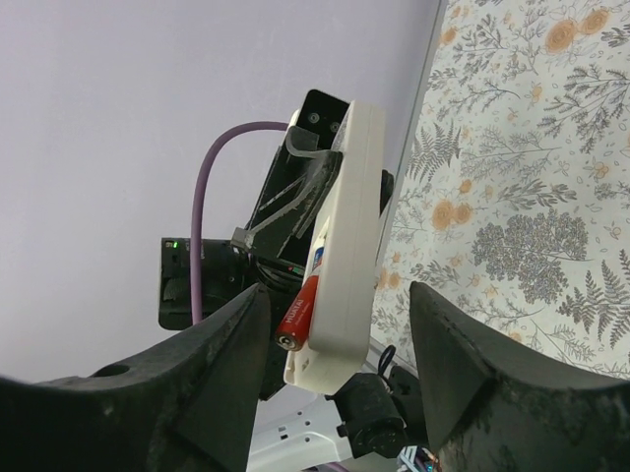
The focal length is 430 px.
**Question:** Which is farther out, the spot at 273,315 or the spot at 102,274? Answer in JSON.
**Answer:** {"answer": "spot at 102,274"}

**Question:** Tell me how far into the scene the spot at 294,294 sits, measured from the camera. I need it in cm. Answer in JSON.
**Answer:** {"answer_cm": 32.8}

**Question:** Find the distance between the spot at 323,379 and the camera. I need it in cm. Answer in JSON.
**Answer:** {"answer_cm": 14.1}

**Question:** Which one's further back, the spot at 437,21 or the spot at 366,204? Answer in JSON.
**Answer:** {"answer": "spot at 437,21"}

